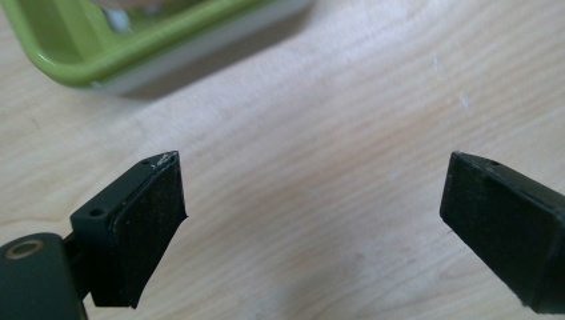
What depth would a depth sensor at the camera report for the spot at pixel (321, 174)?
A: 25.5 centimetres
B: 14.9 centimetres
B
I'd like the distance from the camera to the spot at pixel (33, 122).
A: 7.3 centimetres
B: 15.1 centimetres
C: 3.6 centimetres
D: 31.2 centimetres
B
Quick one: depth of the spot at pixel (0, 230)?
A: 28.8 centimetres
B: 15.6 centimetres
B
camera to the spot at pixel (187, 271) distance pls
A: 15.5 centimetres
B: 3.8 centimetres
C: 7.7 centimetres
A
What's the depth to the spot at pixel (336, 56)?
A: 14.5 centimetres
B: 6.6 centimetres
A
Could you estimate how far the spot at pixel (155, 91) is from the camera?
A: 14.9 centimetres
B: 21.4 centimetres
A
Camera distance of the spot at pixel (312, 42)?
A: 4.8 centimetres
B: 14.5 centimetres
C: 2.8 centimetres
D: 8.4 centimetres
B
